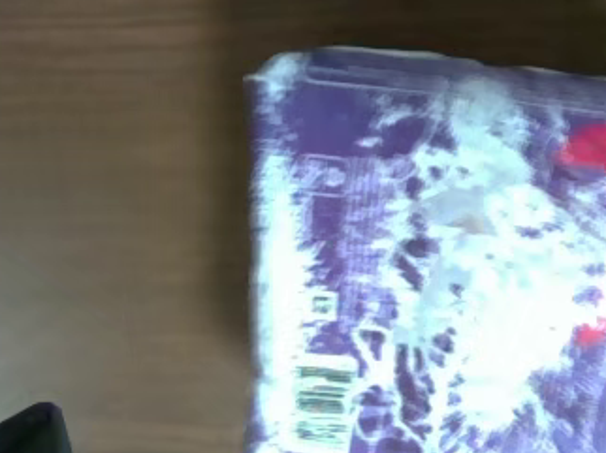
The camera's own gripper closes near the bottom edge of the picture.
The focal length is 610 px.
Query: For alignment with the barcode seen at column 322, row 427, what lateral step should the arm take, in cm? No need to be exact.
Result: Estimate: 1 centimeter to the left.
